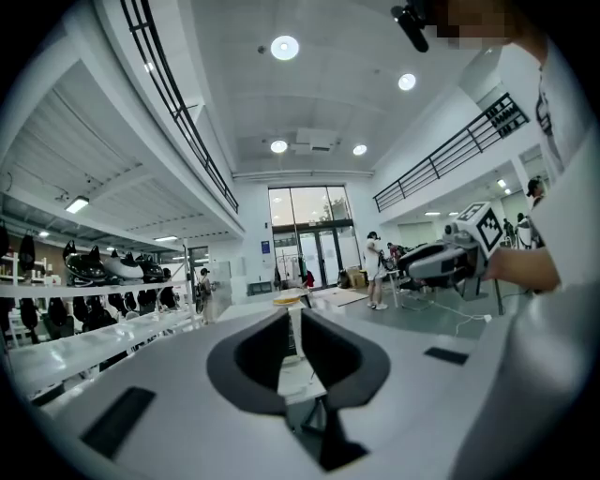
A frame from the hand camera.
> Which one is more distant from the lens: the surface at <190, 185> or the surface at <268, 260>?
The farther one is the surface at <268, 260>.
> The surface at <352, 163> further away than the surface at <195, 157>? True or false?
True
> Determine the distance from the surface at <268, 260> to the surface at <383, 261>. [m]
Best guess: 3.64 m.
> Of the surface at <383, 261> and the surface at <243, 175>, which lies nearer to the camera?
It looks like the surface at <383, 261> is nearer.
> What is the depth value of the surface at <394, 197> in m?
Maybe 5.00 m.
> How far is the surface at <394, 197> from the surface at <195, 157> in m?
I'd say 6.40 m.
